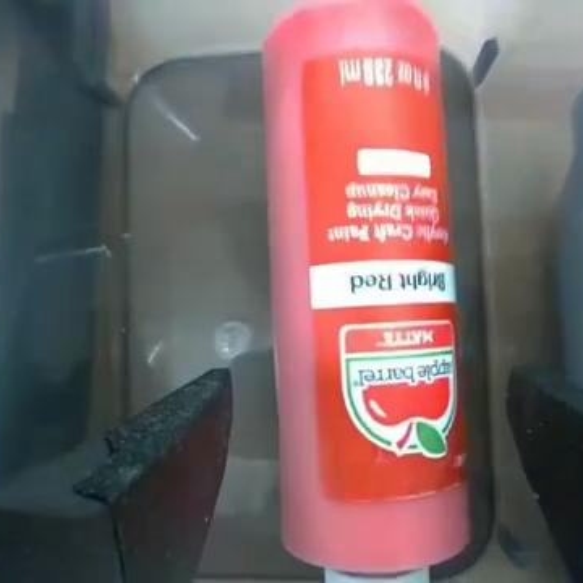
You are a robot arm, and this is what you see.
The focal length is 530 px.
- Gripper-to-pink paint bottle located at (360, 237) alignment offset, please. [centimeters] Reply in plain English.
- Go 0.3 centimeters left and 3.1 centimeters up.
